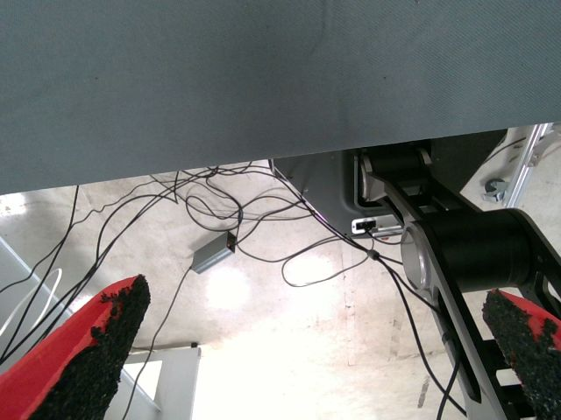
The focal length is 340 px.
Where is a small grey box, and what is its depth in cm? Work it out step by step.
Location: (221, 247)
Opposite edges: (192, 265), (235, 238)
Size in the image = sqrt((235 - 192)**2 + (265 - 238)**2) = 51 px
Actual size ~ 22.0 cm
Depth = focal length * actual size / size in the image = 340 * 22.0 / 51 = 146.7 cm
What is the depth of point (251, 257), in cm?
153.9
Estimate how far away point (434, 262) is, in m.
0.47
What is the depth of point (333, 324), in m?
1.92
